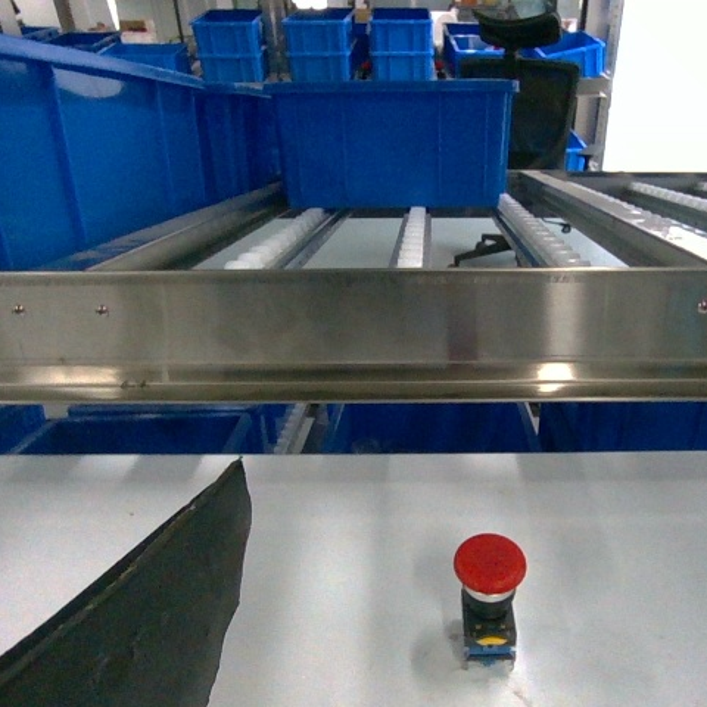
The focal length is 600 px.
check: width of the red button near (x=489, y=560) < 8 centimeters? yes
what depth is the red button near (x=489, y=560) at I'd say 31.2 centimeters.
